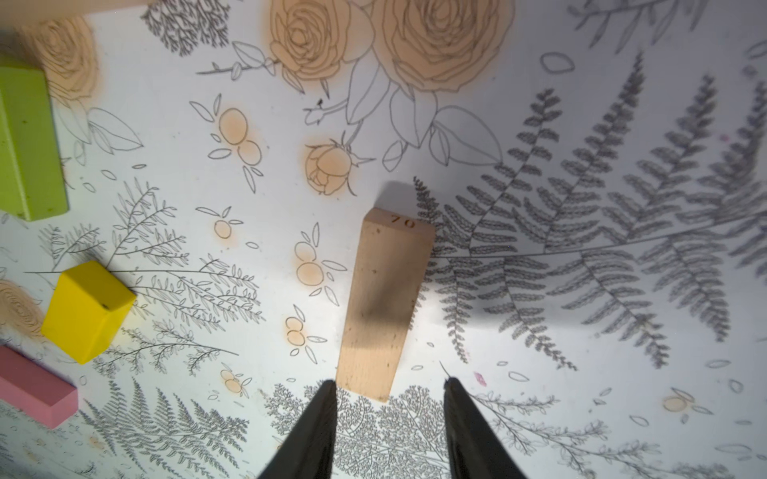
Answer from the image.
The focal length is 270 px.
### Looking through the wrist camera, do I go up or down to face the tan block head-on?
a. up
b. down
a.

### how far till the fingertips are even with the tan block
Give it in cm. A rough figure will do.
2cm

